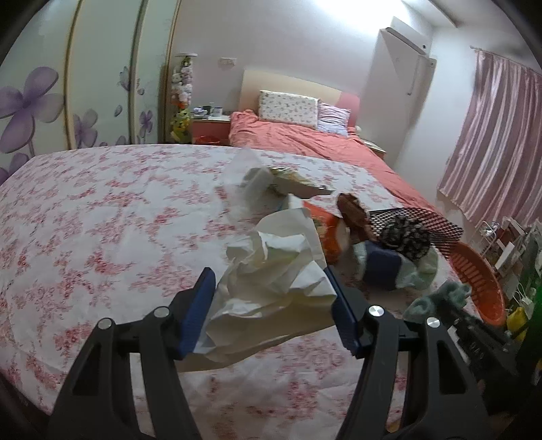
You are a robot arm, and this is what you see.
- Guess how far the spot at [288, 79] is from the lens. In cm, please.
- 191.7 cm
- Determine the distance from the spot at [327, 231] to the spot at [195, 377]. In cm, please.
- 20.3 cm
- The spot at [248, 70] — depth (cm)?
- 181.2 cm
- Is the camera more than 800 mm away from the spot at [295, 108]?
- yes
